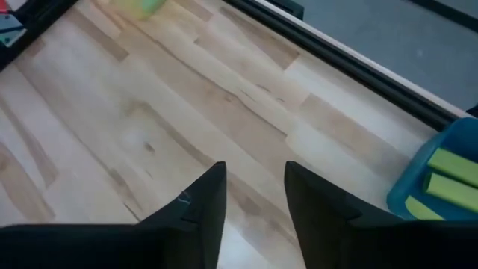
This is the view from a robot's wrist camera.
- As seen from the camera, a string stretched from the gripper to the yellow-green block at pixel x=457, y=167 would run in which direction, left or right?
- Right.
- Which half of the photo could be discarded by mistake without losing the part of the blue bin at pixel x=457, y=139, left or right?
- Left.
